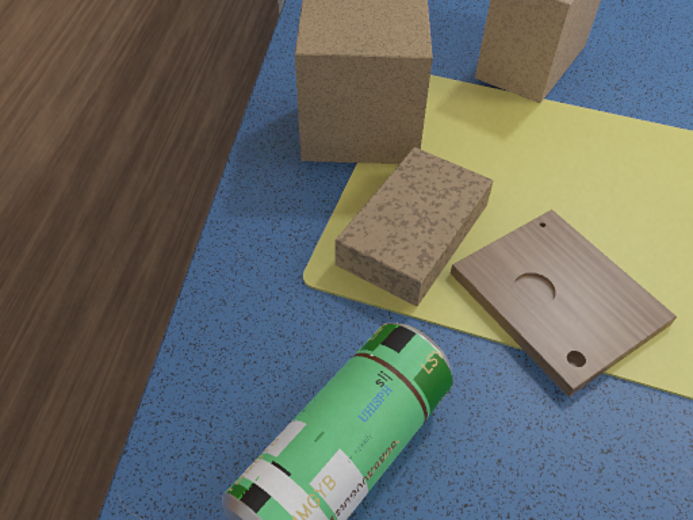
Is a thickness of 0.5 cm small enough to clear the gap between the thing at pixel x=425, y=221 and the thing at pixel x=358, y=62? yes
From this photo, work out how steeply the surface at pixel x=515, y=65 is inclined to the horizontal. about 90 deg
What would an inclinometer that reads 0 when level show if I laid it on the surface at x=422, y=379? about 39 deg
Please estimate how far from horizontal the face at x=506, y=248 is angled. about 0 deg
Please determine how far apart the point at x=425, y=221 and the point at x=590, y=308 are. about 11.9 cm
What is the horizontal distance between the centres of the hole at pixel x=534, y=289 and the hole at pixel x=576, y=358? about 5.4 cm
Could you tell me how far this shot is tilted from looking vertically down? about 38 deg
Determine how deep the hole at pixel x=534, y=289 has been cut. about 0.3 cm
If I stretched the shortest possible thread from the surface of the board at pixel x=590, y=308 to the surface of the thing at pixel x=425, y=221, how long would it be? about 0.5 cm
